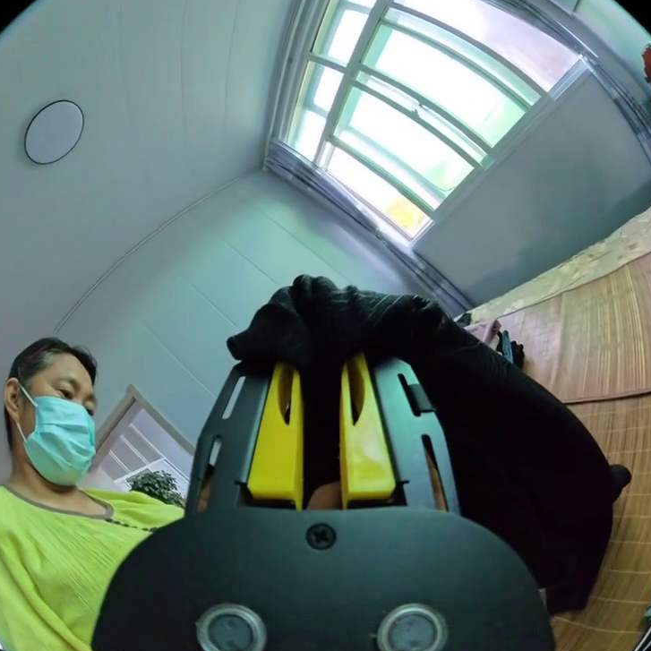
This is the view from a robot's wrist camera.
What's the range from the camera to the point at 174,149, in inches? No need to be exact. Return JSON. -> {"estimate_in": 59}
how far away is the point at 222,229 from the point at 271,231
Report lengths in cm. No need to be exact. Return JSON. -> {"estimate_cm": 47}
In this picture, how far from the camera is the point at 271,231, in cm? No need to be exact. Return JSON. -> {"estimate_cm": 226}
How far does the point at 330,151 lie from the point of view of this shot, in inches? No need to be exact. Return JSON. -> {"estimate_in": 85}
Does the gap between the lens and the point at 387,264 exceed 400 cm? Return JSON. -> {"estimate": false}
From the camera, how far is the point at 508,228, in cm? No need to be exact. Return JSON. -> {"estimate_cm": 151}
